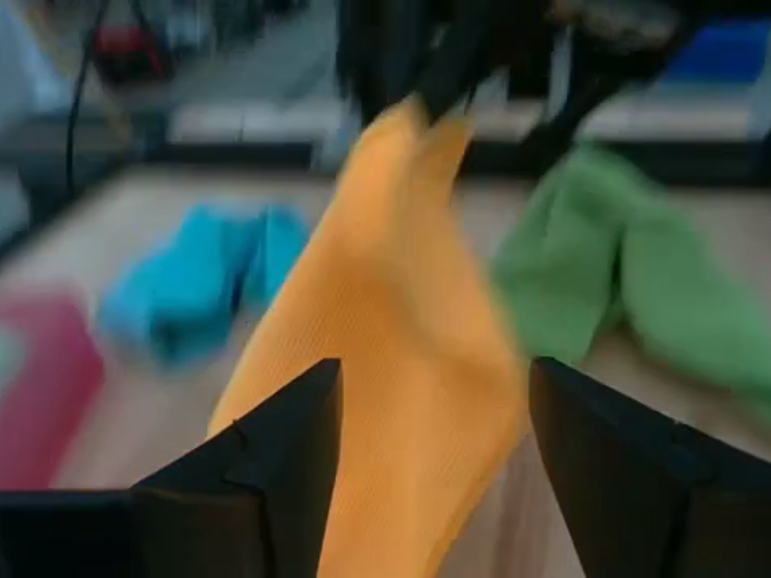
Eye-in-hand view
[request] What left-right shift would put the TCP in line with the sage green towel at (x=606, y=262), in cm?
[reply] 13.0 cm right
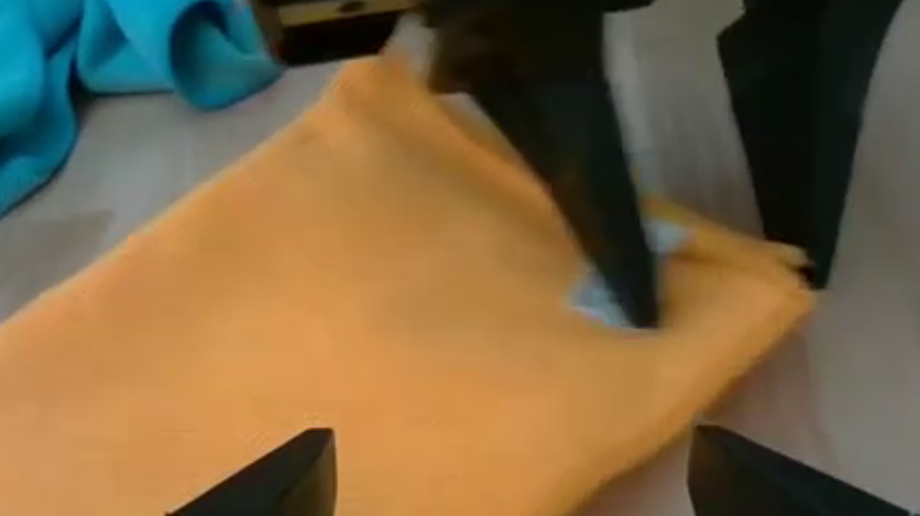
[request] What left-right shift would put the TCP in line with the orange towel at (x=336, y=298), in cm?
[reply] 4.2 cm left
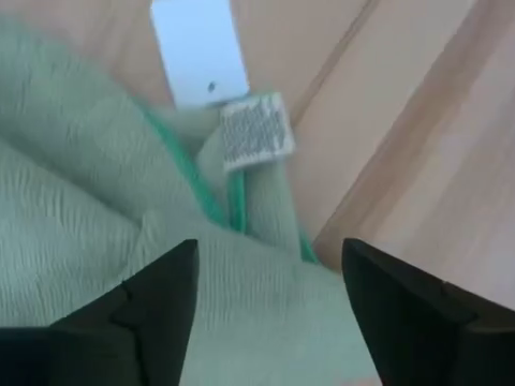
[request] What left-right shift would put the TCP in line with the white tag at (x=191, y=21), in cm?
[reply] 3.3 cm left
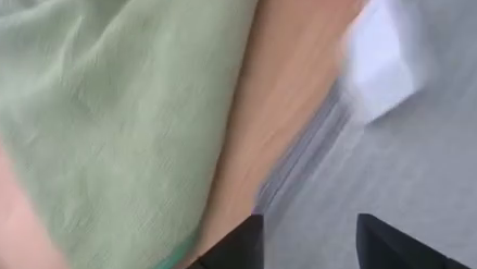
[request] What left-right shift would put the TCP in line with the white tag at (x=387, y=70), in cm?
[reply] 3.7 cm right
